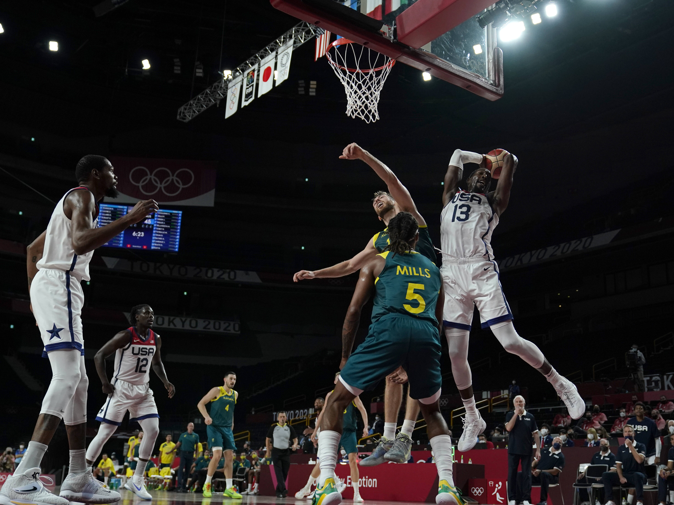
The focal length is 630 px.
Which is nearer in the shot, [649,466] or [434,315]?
[434,315]

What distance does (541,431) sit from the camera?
1225cm

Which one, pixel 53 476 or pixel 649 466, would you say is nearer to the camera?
pixel 649 466

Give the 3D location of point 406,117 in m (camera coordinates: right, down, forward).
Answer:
(3.43, -6.64, 31.04)

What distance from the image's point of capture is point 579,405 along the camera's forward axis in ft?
21.0

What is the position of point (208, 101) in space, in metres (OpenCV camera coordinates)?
(-4.71, -5.54, 23.34)

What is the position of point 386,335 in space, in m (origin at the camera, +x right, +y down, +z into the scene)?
(0.35, 0.59, 4.50)

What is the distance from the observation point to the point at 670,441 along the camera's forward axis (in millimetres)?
10620

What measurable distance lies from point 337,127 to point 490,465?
77.9ft

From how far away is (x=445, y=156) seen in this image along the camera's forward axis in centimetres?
3141

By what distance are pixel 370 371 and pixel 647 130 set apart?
25.9 meters

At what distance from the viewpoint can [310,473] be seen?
41.6 ft

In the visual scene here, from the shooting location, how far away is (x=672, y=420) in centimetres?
1270

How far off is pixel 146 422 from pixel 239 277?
23.6 m

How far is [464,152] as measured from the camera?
673cm

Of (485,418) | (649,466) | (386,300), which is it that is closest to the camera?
(386,300)

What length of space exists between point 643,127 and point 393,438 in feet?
81.2

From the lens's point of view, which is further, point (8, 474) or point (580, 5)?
point (580, 5)

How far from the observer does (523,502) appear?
929 cm

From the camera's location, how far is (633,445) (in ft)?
34.1

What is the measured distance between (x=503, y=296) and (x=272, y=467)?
32.9ft

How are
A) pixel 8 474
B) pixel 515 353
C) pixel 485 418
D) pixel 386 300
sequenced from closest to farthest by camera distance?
1. pixel 386 300
2. pixel 515 353
3. pixel 8 474
4. pixel 485 418

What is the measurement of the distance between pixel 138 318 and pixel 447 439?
4981 mm
